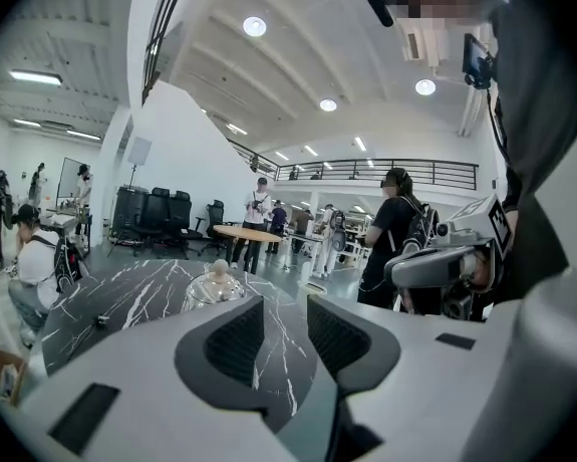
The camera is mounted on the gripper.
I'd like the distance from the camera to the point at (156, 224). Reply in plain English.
The scene depth at the point at (156, 224) is 218 cm.
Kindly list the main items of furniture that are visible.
Tables and black office chairs.
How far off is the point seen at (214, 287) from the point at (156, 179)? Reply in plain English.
distance from the point at (156, 179) to the point seen at (214, 287) is roughly 389 cm
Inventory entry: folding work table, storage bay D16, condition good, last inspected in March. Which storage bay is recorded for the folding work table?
Bay D16.
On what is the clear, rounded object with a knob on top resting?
It is resting on the dark table with white marbled veins.
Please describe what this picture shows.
A wide-angle view past two dark gripper jaws shows a spacious white hall in which several people, some wearing backpacks, stand or sit among tables, chairs and equipment.
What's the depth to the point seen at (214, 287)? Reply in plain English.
Looking through the camera, the point seen at (214, 287) is about 22 cm away.
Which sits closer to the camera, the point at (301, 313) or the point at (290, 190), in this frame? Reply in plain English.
Comparing the point at (301, 313) and the point at (290, 190), the smaller distance from the camera belongs to the point at (301, 313).
